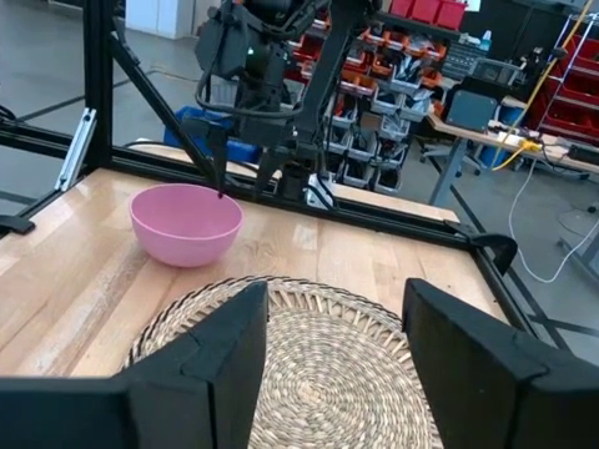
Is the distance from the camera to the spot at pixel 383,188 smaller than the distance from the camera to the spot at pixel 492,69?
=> Yes.
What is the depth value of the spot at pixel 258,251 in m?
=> 0.62 meters.
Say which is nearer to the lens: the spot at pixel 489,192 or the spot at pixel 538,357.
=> The spot at pixel 538,357.
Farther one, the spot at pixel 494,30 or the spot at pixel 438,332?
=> The spot at pixel 494,30.
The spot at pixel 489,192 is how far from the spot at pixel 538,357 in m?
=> 4.07 meters.
